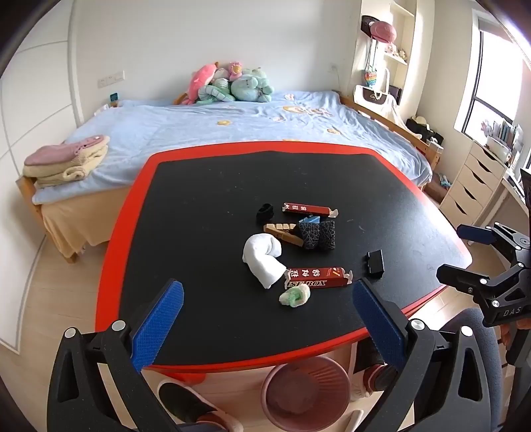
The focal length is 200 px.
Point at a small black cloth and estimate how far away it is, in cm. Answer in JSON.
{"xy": [265, 213], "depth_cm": 31.5}
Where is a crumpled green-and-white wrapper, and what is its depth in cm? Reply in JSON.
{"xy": [295, 296], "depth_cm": 22.2}
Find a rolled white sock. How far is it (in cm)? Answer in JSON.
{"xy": [262, 259], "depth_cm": 22.5}
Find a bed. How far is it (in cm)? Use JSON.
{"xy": [206, 126], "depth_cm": 80.4}
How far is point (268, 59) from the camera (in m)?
1.194
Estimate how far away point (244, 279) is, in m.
0.251
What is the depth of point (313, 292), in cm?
24.5
